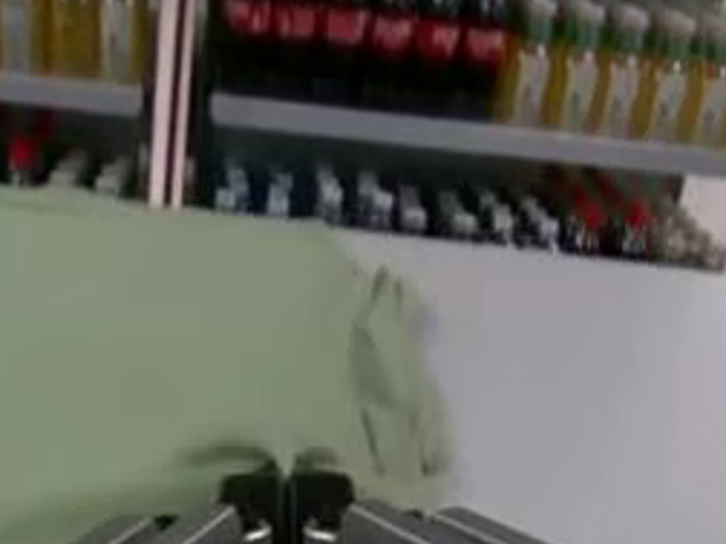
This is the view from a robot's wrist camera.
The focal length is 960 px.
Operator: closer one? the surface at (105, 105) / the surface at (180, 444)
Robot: The surface at (180, 444) is the nearer one.
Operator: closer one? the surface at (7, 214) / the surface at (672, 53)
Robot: The surface at (7, 214) is the nearer one.
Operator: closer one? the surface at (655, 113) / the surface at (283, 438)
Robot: The surface at (283, 438) is the nearer one.
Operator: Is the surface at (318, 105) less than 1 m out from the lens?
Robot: Nope
